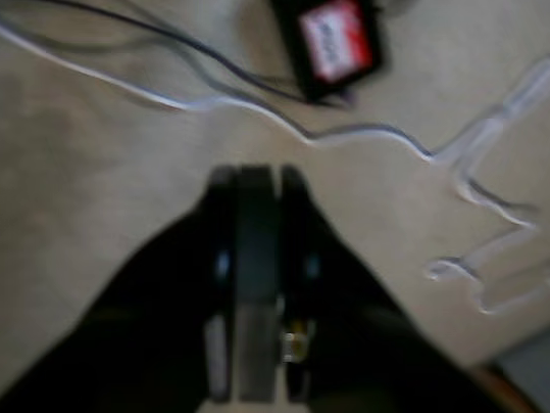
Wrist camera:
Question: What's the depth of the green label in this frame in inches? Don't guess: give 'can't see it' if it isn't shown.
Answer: can't see it

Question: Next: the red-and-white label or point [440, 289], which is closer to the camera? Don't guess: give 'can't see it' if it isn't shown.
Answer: red-and-white label

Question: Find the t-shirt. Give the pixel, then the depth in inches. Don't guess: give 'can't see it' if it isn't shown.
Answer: can't see it

